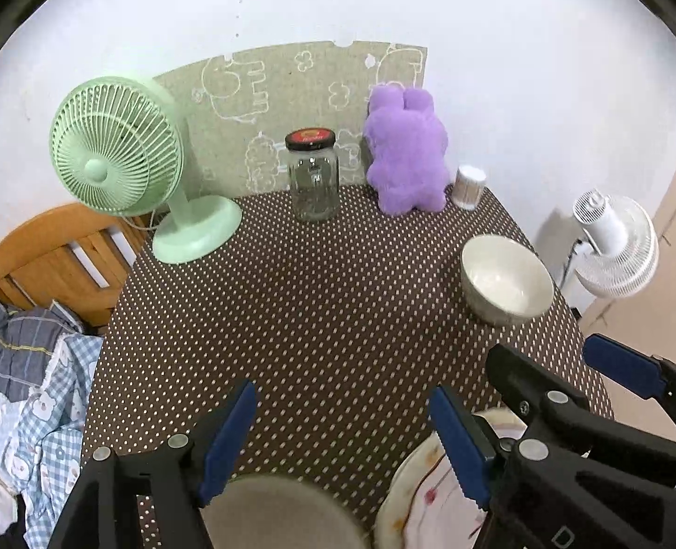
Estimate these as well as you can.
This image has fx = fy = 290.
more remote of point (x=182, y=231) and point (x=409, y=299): point (x=182, y=231)
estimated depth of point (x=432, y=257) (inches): 15.8
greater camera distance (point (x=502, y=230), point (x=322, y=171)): point (x=502, y=230)
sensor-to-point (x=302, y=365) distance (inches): 11.6
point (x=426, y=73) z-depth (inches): 15.4
